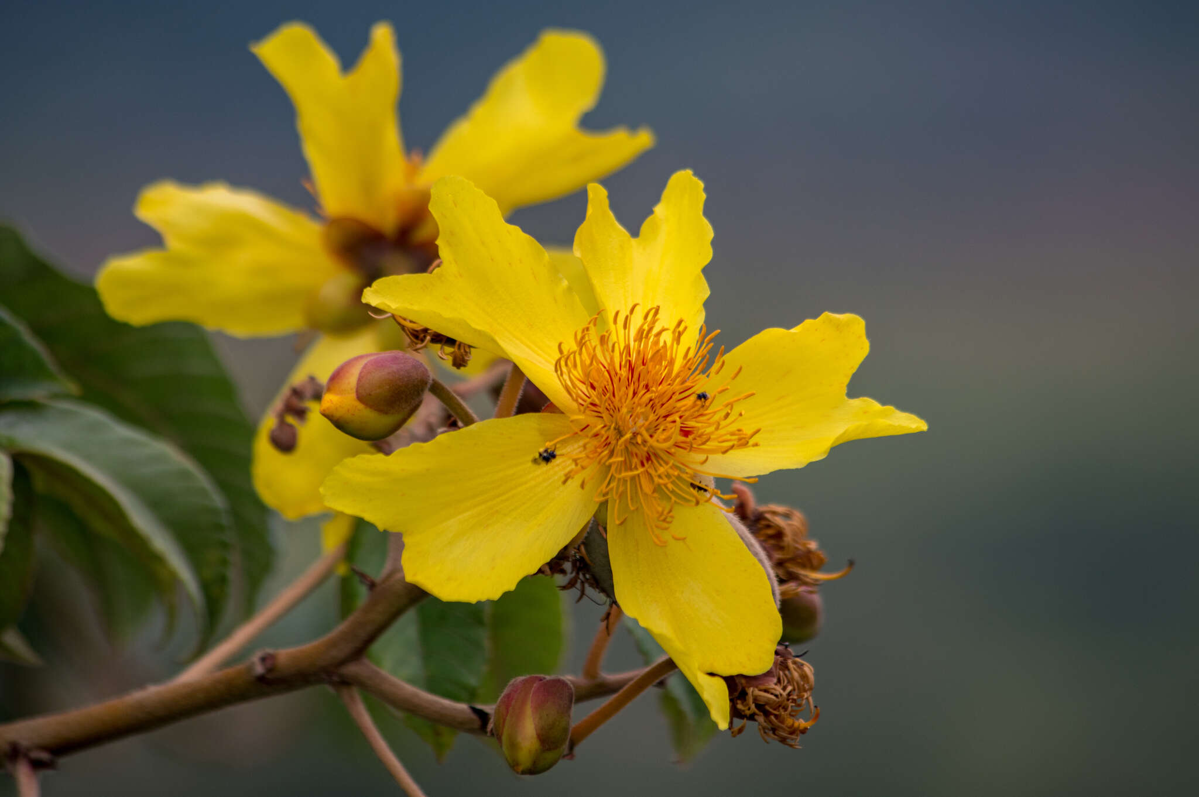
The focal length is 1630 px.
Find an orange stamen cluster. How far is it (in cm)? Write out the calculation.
Pixel: (647, 414)
Edges: (619, 313), (679, 538)
Span in pixels = √((679 − 619)² + (538 − 313)²) = 233 px
Real span ≈ 3.9 cm
Distance from the camera = focal length × real span / span in pixels = 1630 × 3.9 / 233 = 27.3 cm
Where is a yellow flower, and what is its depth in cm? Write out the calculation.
Pixel: (610, 426)
Edges: (370, 291), (778, 617)
Span in pixels = √((778 − 370)² + (617 − 291)²) = 522 px
Real span ≈ 8.6 cm
Distance from the camera = focal length × real span / span in pixels = 1630 × 8.6 / 522 = 26.9 cm
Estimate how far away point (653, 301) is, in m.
0.283
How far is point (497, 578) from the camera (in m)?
0.252
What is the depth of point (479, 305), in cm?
26.6
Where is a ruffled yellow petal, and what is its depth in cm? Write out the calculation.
Pixel: (471, 502)
Edges: (332, 507), (591, 497)
Span in pixels = √((591 − 332)² + (507 − 497)²) = 259 px
Real span ≈ 4.1 cm
Distance from the camera = focal length × real span / span in pixels = 1630 × 4.1 / 259 = 25.8 cm
